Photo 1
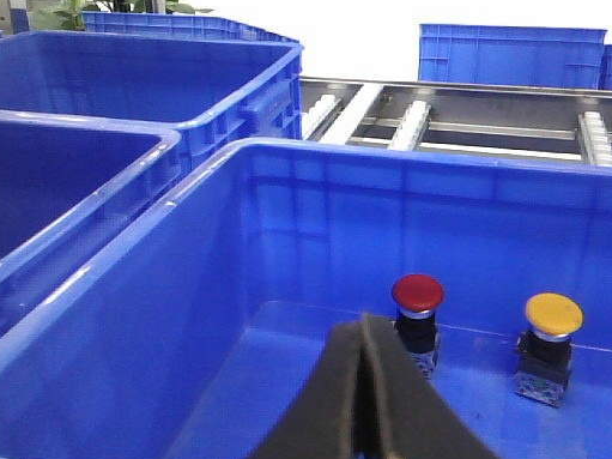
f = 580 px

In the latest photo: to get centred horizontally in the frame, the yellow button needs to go left.
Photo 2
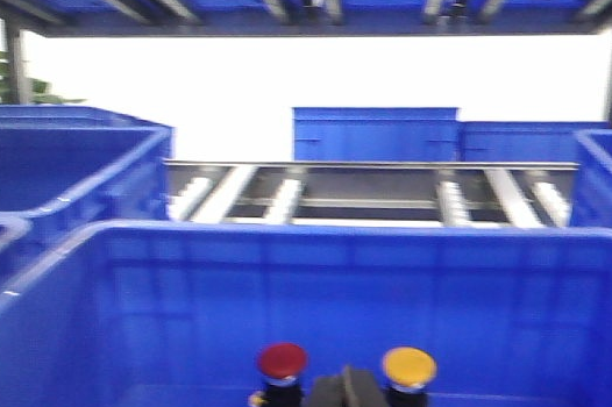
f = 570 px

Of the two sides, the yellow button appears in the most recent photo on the right.
